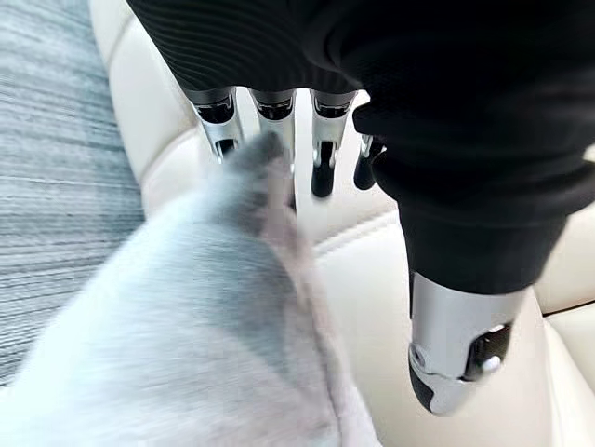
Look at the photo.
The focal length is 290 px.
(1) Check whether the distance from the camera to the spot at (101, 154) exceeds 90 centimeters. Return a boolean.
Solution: False
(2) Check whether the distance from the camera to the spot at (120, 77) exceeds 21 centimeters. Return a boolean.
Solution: True
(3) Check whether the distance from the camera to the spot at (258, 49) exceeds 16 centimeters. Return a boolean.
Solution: False
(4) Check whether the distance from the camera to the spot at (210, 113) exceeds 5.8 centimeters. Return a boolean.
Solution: True
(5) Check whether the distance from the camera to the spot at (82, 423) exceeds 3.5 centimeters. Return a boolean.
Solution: True
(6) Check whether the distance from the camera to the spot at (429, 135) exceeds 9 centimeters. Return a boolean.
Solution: False
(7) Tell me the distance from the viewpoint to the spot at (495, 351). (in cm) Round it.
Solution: 7
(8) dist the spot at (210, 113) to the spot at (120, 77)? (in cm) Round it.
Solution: 40
